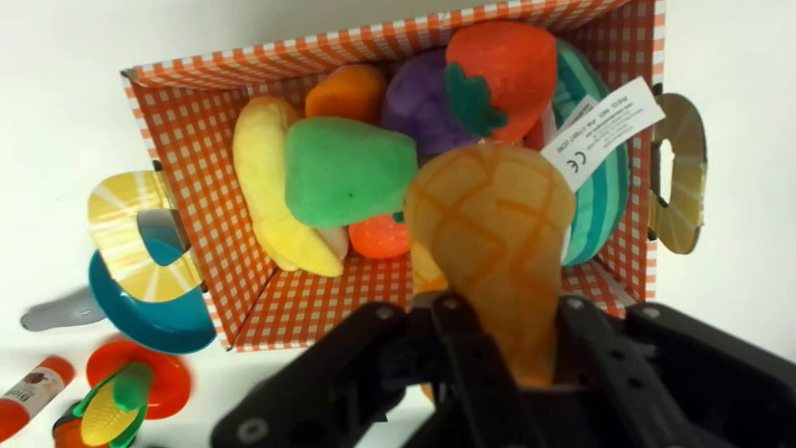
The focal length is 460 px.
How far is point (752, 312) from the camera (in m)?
0.385
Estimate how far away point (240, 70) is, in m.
0.248
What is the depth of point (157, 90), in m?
0.245
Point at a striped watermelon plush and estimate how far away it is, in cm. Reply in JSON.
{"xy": [601, 195], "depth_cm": 23.4}
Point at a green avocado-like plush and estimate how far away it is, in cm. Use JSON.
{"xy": [349, 159], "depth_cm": 23.3}
